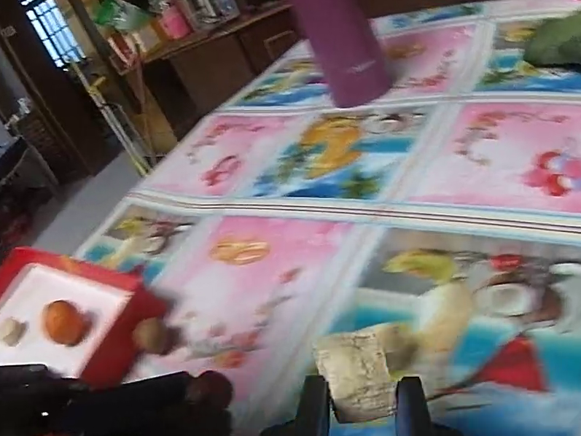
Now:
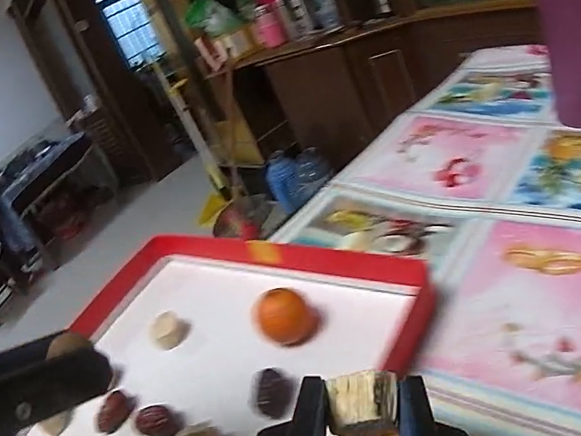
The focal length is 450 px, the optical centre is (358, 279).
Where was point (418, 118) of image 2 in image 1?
[218, 117]
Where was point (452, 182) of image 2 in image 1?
[214, 180]
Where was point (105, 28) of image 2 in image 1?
[32, 30]
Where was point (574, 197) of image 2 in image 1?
[295, 184]
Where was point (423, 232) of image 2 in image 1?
[172, 232]
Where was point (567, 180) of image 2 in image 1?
[299, 167]
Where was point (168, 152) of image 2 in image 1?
[102, 146]
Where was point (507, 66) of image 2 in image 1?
hidden
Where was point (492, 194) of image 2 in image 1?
[234, 189]
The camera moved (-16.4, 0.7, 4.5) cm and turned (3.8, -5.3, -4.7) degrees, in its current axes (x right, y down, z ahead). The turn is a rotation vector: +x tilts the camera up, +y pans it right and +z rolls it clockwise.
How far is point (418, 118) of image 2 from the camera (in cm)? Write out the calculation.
Match in image 1: (218, 117)
Lens distortion: too large to triangulate
Estimated depth: about 45.1 cm
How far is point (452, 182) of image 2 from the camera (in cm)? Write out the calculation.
Match in image 1: (214, 180)
Lens distortion: too large to triangulate
Estimated depth: about 35.6 cm
